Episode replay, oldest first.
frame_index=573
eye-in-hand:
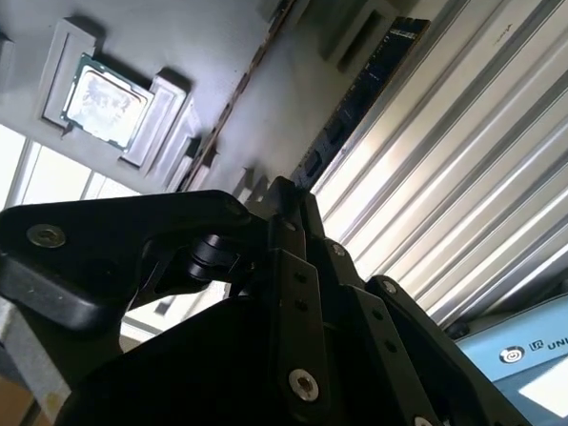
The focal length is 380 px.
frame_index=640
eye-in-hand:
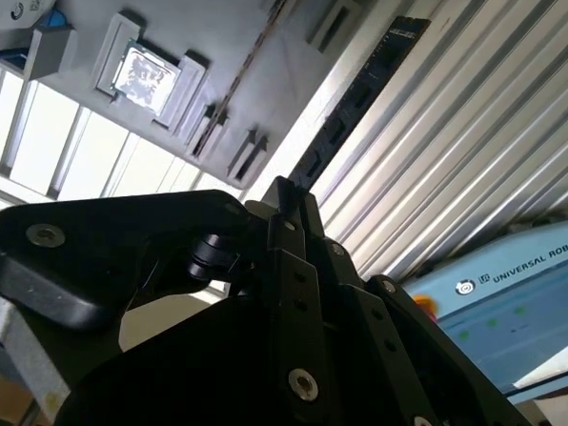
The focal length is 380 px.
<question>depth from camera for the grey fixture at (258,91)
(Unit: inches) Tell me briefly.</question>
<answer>Around 10.7 in.</answer>
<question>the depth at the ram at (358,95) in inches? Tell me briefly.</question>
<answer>Looks like 5.4 in.</answer>
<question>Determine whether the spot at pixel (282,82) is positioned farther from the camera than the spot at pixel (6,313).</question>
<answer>Yes.</answer>
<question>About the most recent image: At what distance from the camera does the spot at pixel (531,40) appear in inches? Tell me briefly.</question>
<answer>Depth: 10.6 in.</answer>
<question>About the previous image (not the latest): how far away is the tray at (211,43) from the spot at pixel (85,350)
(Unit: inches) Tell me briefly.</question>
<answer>It's about 6.5 in.</answer>
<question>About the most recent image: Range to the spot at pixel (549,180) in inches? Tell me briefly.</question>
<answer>Around 12.9 in.</answer>
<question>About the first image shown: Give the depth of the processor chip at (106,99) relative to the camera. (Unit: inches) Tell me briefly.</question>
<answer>The depth is 7.4 in.</answer>
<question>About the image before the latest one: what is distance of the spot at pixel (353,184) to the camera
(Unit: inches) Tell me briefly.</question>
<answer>It's 9.4 in away.</answer>
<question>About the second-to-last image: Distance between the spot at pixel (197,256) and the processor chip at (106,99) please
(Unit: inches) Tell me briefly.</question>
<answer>They're about 5.1 in apart.</answer>
